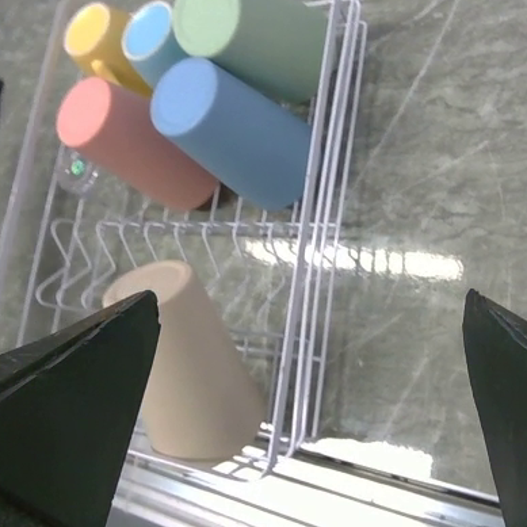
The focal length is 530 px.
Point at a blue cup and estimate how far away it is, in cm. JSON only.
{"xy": [244, 137], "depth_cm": 38.2}
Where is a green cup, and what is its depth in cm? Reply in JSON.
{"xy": [256, 31], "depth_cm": 37.4}
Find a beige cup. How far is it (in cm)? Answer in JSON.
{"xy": [202, 408], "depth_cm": 34.6}
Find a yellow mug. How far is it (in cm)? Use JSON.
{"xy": [94, 31], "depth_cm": 47.7}
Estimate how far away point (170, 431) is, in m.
0.35
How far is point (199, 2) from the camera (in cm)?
36.9
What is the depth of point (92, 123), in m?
0.40
